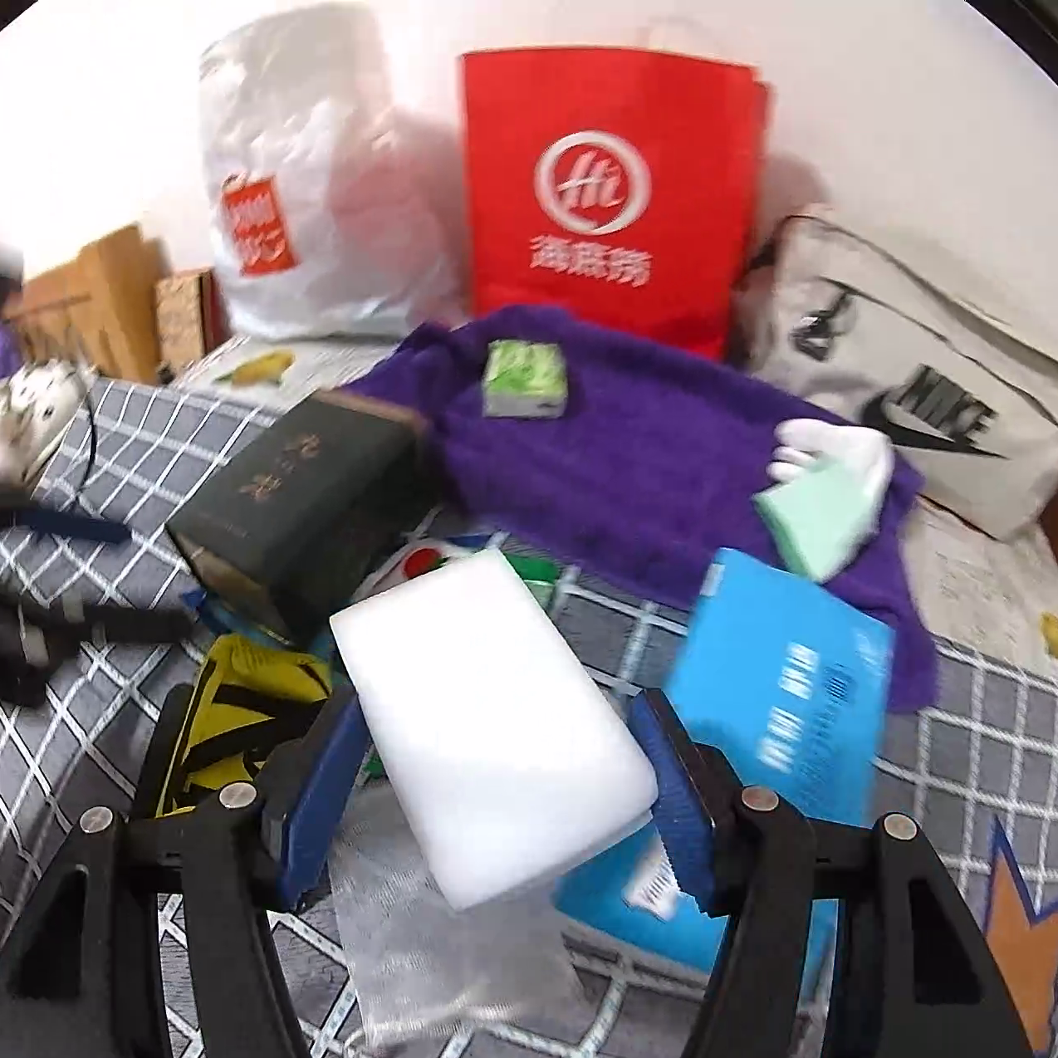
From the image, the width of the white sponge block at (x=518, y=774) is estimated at 5 cm.
